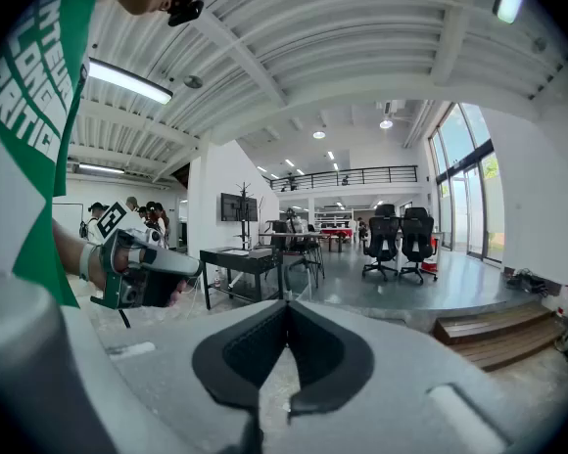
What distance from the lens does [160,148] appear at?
2439 millimetres

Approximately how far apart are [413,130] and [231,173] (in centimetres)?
698.7

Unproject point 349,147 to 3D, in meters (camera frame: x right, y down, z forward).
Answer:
(3.123, -3.866, 6.278)

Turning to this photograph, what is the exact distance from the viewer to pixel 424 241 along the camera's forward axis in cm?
165.5

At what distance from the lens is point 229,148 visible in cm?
371.3

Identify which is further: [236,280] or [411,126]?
[411,126]

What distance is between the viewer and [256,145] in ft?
26.001

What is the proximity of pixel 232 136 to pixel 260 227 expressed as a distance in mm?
2992

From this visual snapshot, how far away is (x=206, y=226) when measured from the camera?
2.331 metres

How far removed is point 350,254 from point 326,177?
4.540m

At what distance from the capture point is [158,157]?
2.837 m

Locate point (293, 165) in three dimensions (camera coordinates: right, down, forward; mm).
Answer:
(499, -3362, 7762)

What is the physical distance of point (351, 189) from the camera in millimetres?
6467

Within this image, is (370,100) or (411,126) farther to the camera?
(411,126)

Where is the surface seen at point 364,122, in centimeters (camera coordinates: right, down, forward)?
(364.5, -476.8, 539.1)

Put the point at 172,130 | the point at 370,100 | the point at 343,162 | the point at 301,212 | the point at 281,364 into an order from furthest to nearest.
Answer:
the point at 301,212
the point at 343,162
the point at 172,130
the point at 370,100
the point at 281,364

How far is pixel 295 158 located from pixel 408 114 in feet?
18.654

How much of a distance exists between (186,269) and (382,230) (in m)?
2.521

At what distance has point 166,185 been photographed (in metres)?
4.252

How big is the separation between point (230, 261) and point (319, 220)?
636.4cm

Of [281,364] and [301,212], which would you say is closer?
[281,364]

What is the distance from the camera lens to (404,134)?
512.5cm

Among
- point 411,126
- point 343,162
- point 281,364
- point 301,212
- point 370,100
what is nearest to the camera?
point 281,364
